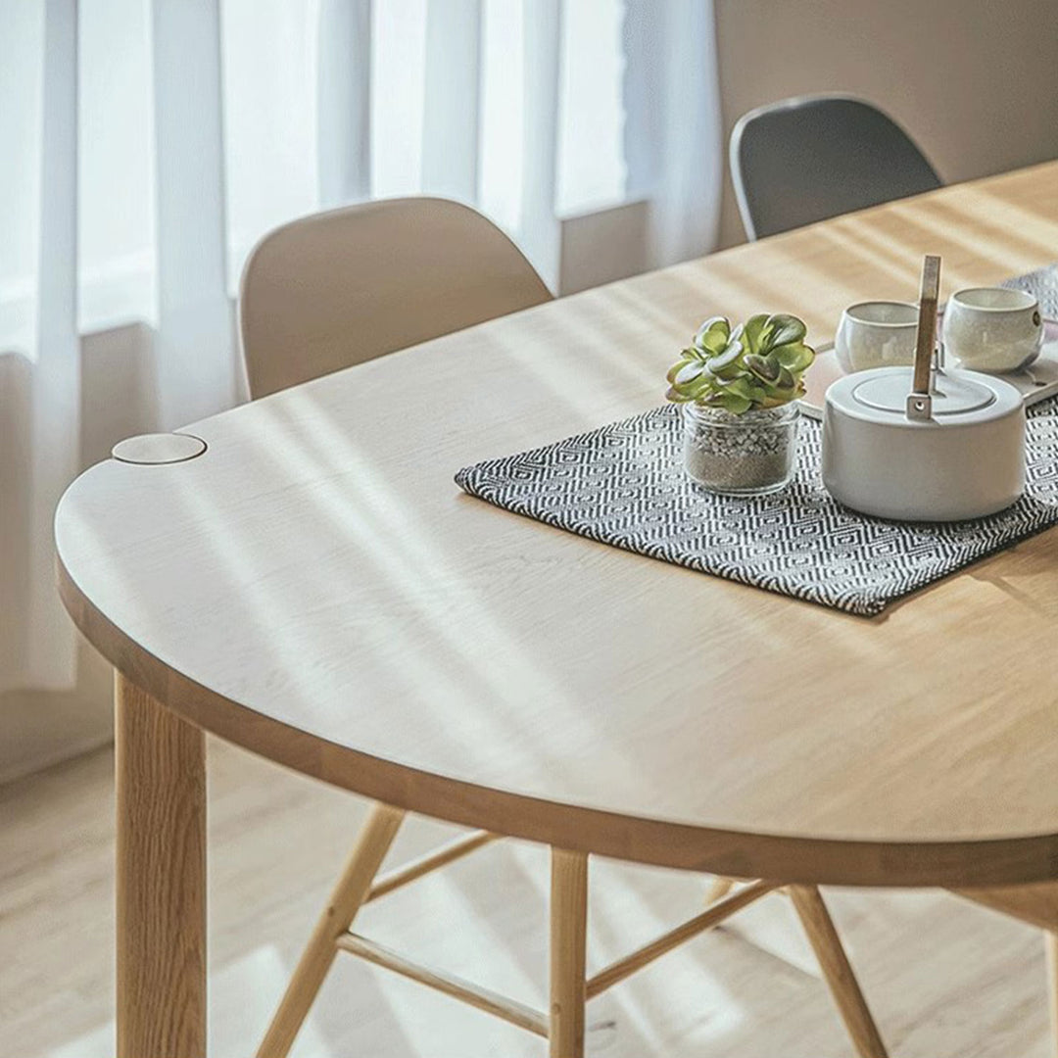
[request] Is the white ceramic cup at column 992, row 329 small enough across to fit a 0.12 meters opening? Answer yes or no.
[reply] yes
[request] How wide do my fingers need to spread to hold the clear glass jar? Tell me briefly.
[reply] About 0.09 meters across.
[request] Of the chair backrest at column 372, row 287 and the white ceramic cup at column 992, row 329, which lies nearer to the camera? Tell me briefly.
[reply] Looks like the white ceramic cup.
